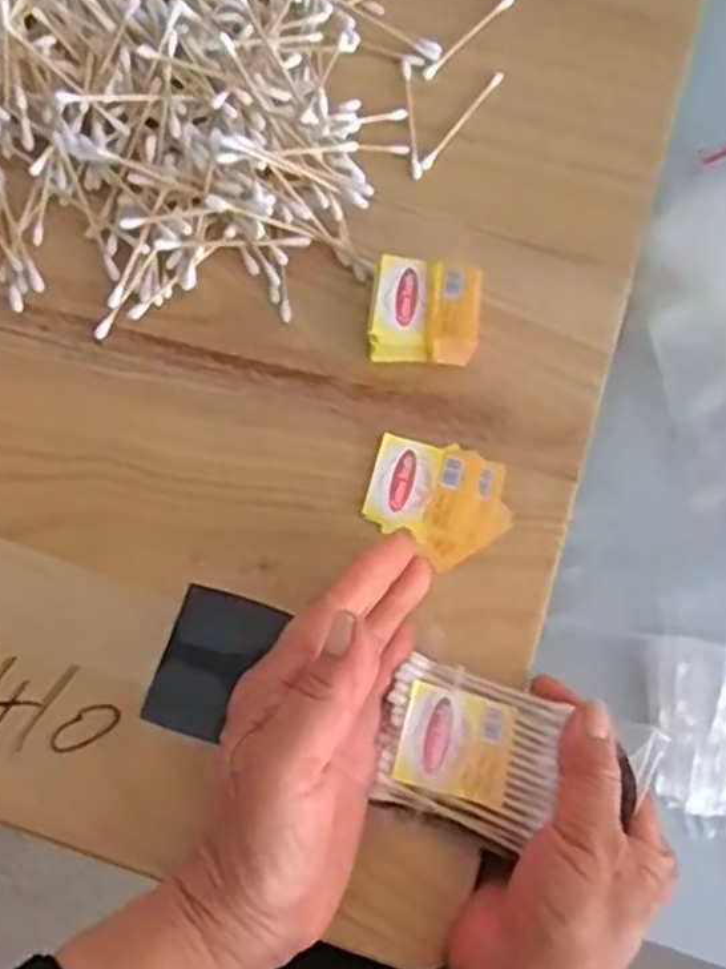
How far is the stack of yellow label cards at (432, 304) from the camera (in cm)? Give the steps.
Edges: (368, 312), (480, 312)
Actual size ≈ 5.1 cm
Apparent size = 480 − 368 = 112 px
Focal length ≈ 910 px
Distance = focal length × actual size ÷ apparent size = 910 × 5.1 ÷ 112 = 41.4 cm
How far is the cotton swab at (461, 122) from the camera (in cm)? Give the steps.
Edges: (503, 73), (420, 170)
Actual size ≈ 6.4 cm
Apparent size = √((503 − 420)² + (170 − 73)²) = 128 px
Distance = focal length × actual size ÷ apparent size = 910 × 6.4 ÷ 128 = 45.5 cm
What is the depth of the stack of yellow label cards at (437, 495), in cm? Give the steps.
Edges: (362, 512), (510, 513)
Actual size ≈ 6.4 cm
Apparent size = √((510 − 362)² + (513 − 512)²) = 148 px
Distance = focal length × actual size ÷ apparent size = 910 × 6.4 ÷ 148 = 39.4 cm
